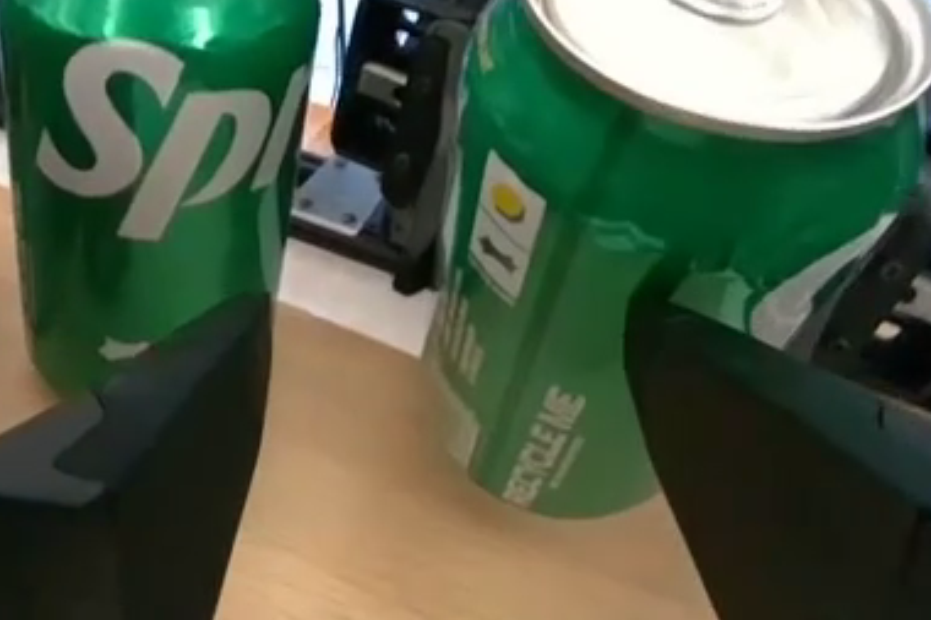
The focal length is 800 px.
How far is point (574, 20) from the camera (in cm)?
10.4
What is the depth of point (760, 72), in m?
0.098
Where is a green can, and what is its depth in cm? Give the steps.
Location: (706, 57)
Edges: (456, 163), (872, 244)
Apparent span = √((872 − 456)² + (244 − 163)²) = 424 px
Physical span ≈ 5.7 cm
Distance = focal length × physical span / apparent span = 800 × 5.7 / 424 = 10.8 cm
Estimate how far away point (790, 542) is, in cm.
6.6
